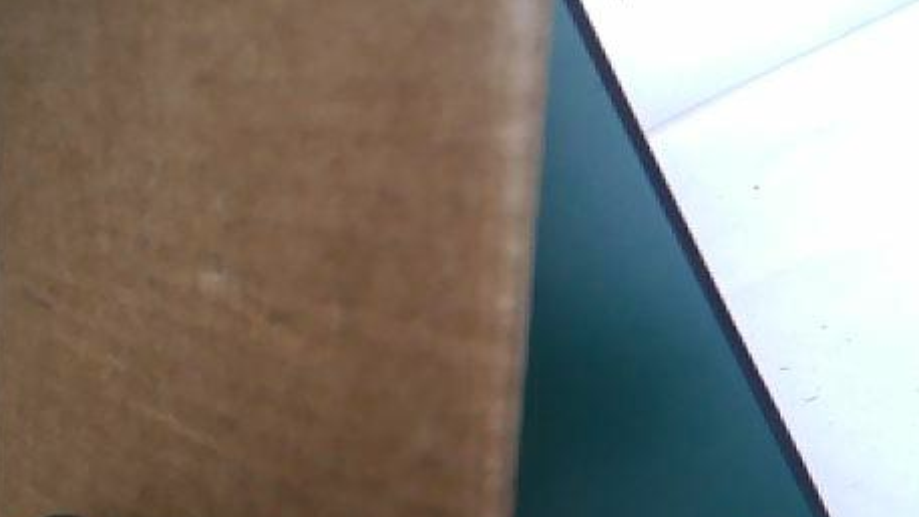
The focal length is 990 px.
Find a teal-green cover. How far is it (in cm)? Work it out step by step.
Position in the image: (654, 463)
Opposite edges: (525, 417), (783, 438)
Span in the image = √((783 - 525)² + (438 - 417)²) = 259 px
True span ≈ 5.1 cm
Depth = focal length × true span / span in the image = 990 × 5.1 / 259 = 19.5 cm
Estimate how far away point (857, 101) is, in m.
0.26
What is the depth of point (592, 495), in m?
0.19
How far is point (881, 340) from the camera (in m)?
0.27
